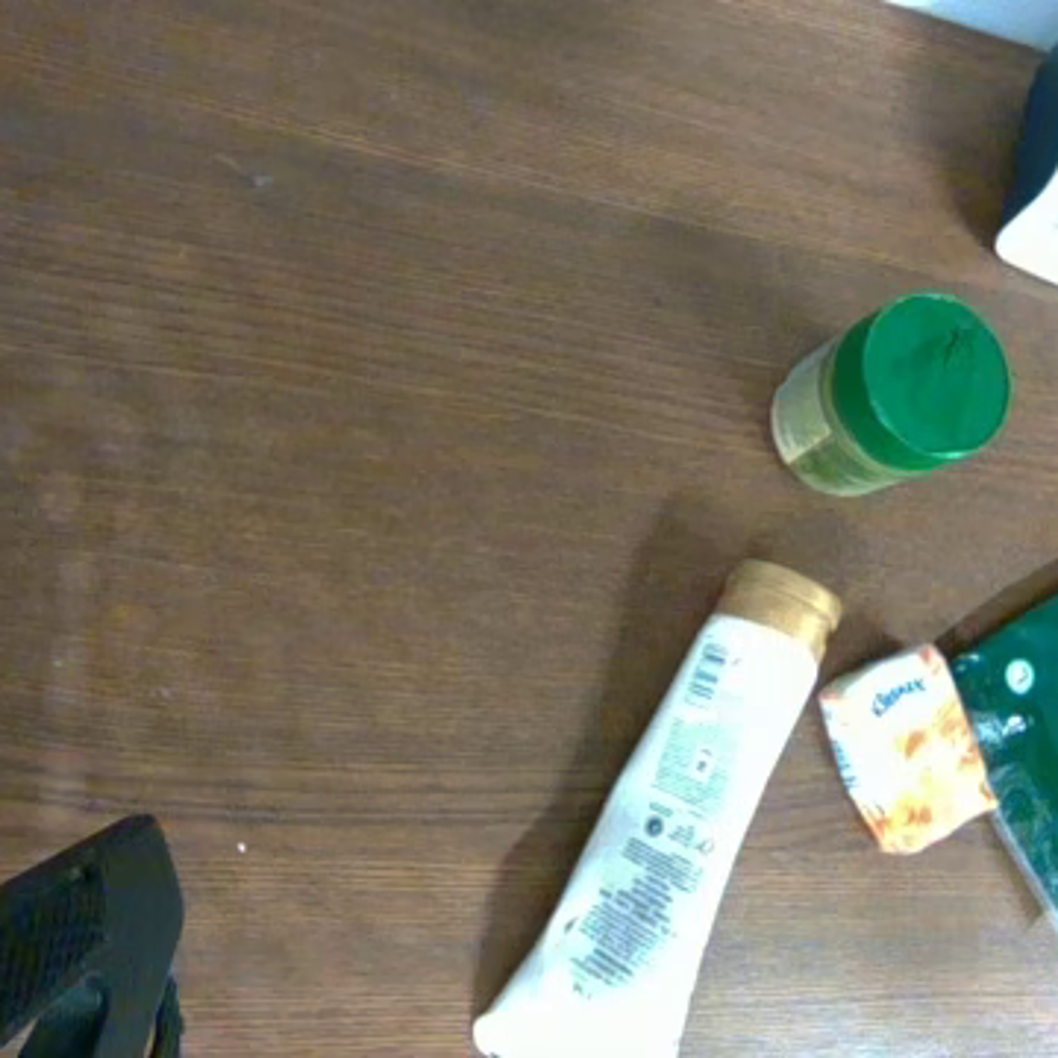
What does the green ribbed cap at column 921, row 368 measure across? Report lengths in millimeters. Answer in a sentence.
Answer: Width-wise, the green ribbed cap at column 921, row 368 comes in at 70 millimetres.
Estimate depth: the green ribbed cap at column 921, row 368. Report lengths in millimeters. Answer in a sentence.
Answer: The green ribbed cap at column 921, row 368 has a depth from the camera of 360 millimetres.
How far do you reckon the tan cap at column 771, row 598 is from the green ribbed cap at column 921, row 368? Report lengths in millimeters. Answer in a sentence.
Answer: The vector from the tan cap at column 771, row 598 to the green ribbed cap at column 921, row 368 has a length of 104 millimetres.
